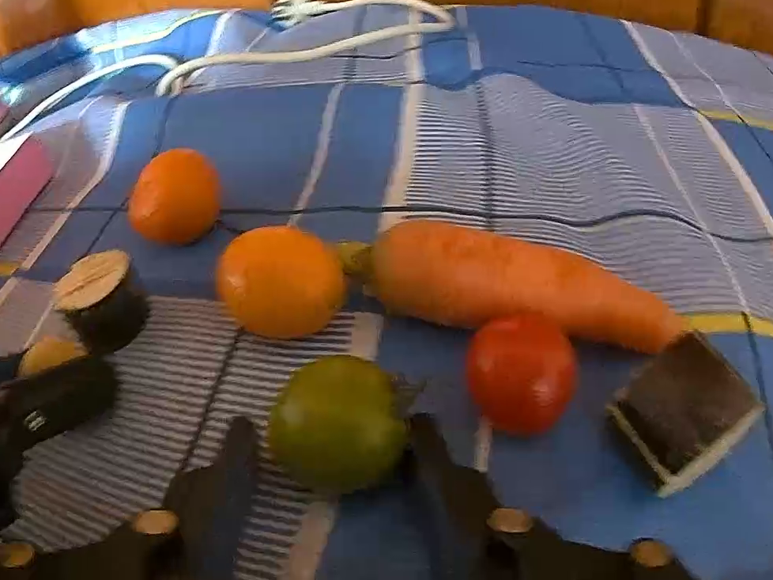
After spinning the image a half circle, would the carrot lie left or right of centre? left
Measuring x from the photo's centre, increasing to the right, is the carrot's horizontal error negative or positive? positive
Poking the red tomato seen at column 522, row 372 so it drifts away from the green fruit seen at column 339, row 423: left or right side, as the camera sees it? left
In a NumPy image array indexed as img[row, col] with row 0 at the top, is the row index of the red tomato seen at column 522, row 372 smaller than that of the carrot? no
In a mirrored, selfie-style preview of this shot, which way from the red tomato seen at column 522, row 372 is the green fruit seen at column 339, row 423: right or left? right
